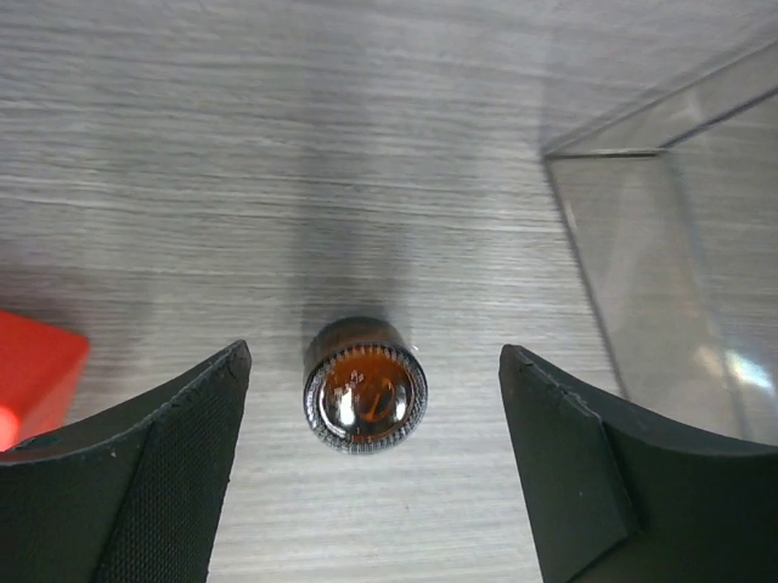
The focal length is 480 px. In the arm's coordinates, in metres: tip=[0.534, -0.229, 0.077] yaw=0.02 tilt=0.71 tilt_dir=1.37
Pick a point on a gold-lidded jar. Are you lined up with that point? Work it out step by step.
Gold-lidded jar: pixel (366, 383)
Spot straight below the gripper: (366, 330)
Offset right in the picture ≈ -0.001 m
Offset up in the picture ≈ -0.018 m
Picture right, in the arm's axes = (cos(yaw), sin(yaw)) = (cos(0.02), sin(0.02)) = (1.000, 0.020)
Picture up, in the arm's axes = (-sin(yaw), cos(yaw)) = (-0.020, 1.000)
Move = offset right * picture right + offset up * picture up = -0.001 * (1.000, 0.020) + (-0.018) * (-0.020, 1.000) = (-0.001, -0.018) m
Target = tip + move = (0.534, -0.229) + (-0.001, -0.018) = (0.533, -0.247) m
Distance to move = sqrt((-0.001)^2 + (-0.018)^2) = 0.018 m
Lined up (within 0.02 m)? 0.018 < 0.02, so yes
